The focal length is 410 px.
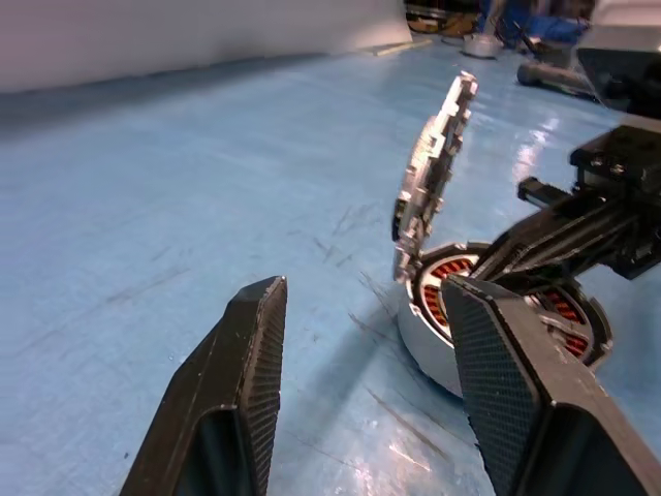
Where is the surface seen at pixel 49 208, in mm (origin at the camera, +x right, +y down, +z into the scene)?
(-185, -29, 263)

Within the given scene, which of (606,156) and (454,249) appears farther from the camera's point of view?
(454,249)

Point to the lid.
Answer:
(428, 186)

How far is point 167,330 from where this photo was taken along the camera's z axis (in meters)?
0.194

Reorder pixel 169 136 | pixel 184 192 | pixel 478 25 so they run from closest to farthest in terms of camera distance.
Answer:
pixel 184 192, pixel 169 136, pixel 478 25

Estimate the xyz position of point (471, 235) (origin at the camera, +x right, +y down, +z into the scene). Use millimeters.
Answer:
(103, -12, 295)

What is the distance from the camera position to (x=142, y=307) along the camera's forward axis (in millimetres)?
203

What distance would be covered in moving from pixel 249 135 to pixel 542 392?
1.229 ft

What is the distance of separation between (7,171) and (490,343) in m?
0.356

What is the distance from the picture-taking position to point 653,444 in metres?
0.171

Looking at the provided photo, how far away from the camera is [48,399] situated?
159 mm

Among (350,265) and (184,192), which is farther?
(184,192)

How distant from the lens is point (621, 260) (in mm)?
181

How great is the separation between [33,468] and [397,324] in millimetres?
161

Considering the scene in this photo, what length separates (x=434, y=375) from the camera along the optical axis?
0.177 m

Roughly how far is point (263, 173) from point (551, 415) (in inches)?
11.86

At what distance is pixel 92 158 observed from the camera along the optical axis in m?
0.324

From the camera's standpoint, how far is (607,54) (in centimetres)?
16.2
